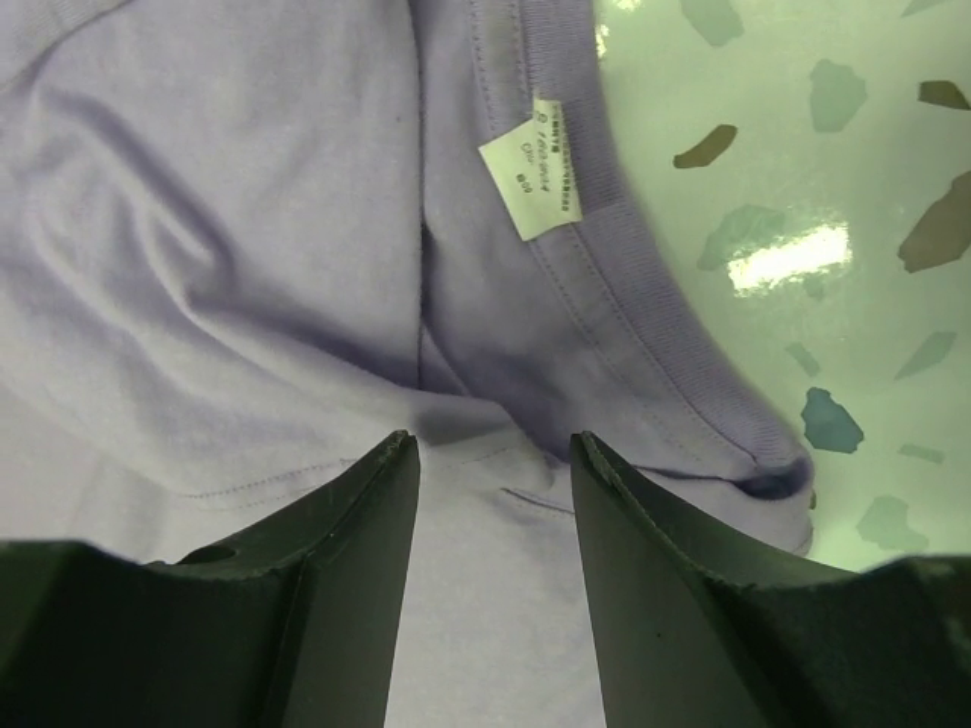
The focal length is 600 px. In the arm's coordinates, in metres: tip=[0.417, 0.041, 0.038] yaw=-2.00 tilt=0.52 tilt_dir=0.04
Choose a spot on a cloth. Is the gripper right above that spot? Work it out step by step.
Cloth: at (267, 269)
Going straight down, the gripper lands at: (507, 414)
Offset right in the image ≈ -0.070 m
Offset up in the image ≈ 0.035 m
Image right, in the arm's axes = (cos(yaw), sin(yaw)) = (cos(-2.00), sin(-2.00)) = (-0.416, -0.909)
Image up, in the arm's axes = (-sin(yaw), cos(yaw)) = (0.909, -0.416)
Move = offset right · image right + offset up · image up = -0.070 · (-0.416, -0.909) + 0.035 · (0.909, -0.416) = (0.061, 0.049) m
Goal = tip + move = (0.417, 0.041) + (0.061, 0.049) = (0.478, 0.090) m
Length of the move = √(0.061² + 0.049²) = 0.078 m
Lined up (within 0.02 m)? 0.078 ≥ 0.02, so no
